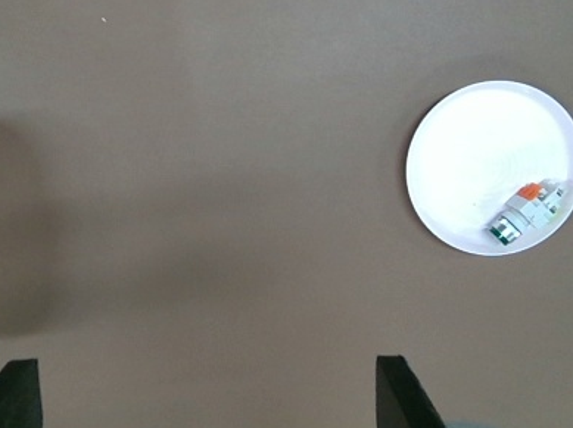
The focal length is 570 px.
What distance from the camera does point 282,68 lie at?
600 mm

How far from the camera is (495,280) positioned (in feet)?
2.138

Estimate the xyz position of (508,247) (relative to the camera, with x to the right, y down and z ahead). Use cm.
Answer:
(23.5, 3.5, 62.7)

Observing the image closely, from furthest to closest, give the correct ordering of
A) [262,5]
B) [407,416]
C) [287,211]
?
[287,211], [262,5], [407,416]

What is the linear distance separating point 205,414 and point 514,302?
14.64 inches

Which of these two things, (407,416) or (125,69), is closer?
(407,416)

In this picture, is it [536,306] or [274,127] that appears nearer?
[274,127]

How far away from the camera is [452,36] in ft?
1.959

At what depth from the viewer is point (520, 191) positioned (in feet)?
2.038

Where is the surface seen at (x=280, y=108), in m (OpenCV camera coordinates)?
(-0.007, -0.115, 0.608)

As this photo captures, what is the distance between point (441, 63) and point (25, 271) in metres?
0.515

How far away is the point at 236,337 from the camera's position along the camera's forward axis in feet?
2.163

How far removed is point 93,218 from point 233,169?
0.548 feet

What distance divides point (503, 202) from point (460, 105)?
115mm

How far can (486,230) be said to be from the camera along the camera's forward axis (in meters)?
0.631

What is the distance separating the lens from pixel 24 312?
2.129ft

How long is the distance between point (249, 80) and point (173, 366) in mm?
338

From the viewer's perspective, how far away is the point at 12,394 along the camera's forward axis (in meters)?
0.131

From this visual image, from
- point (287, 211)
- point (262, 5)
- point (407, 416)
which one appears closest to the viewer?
point (407, 416)

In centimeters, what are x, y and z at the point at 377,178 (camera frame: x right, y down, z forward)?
(9.8, -3.9, 62.6)

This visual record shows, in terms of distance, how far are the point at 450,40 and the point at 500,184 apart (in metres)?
0.163

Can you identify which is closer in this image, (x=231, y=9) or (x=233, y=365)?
(x=231, y=9)

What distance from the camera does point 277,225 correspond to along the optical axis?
24.97 inches
